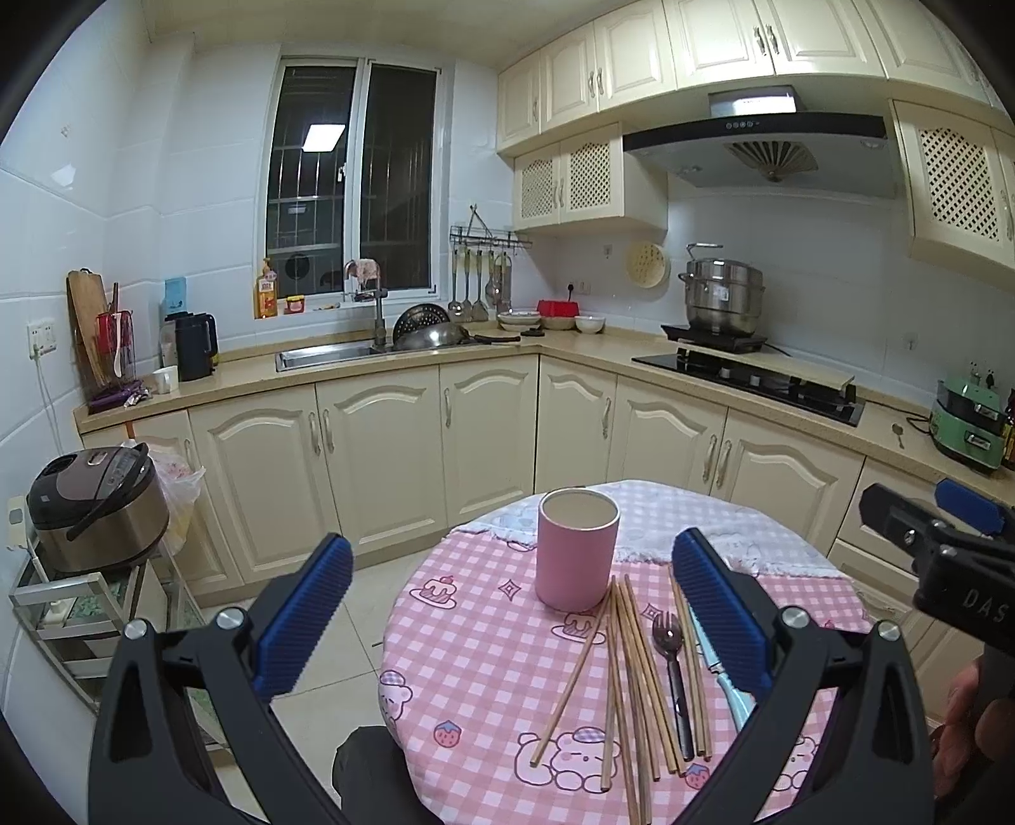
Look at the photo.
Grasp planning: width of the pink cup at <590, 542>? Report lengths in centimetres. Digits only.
7.6
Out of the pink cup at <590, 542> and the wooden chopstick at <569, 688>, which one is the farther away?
pink cup
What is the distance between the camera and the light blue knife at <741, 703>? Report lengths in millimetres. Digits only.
237
